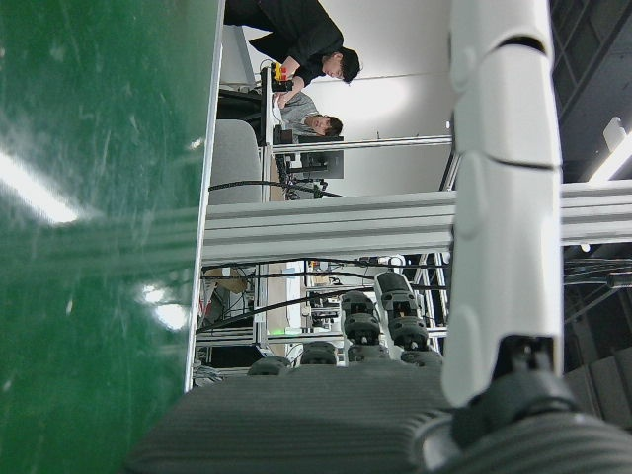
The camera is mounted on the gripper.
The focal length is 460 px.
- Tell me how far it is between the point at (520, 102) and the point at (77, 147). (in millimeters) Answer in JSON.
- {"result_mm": 162}
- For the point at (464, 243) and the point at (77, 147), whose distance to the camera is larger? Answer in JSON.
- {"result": "point at (77, 147)"}
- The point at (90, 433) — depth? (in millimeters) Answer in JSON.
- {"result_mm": 172}
